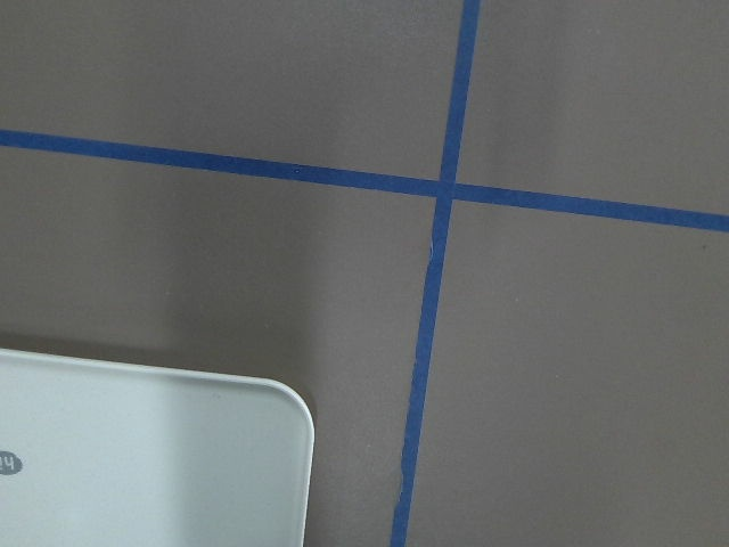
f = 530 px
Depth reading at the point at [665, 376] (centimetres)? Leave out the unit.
34
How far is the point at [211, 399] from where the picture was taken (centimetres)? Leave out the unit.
34
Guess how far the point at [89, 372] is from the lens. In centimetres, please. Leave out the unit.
33
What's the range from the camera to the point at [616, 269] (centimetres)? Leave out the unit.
33
